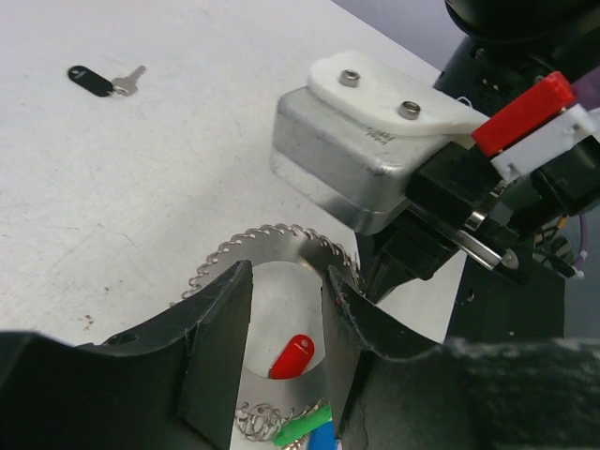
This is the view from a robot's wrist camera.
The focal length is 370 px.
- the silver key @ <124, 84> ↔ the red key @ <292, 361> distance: 330 millimeters
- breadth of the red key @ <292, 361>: 21 millimeters
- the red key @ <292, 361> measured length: 38 millimeters
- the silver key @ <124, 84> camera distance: 389 millimeters
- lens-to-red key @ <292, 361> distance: 291 millimeters
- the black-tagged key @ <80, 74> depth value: 374 millimeters
